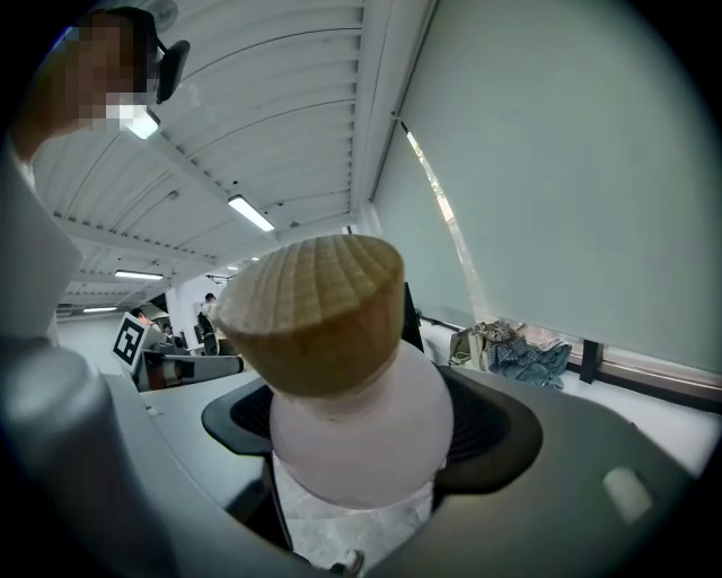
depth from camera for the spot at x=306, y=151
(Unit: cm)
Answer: 173.7 cm.
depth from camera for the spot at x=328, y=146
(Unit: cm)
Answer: 176.5 cm.
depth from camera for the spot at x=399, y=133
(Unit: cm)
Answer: 130.9 cm.
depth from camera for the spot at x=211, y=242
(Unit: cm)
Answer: 283.7 cm.
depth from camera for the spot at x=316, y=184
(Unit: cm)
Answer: 249.9 cm.
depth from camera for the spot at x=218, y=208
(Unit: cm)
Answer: 204.7 cm.
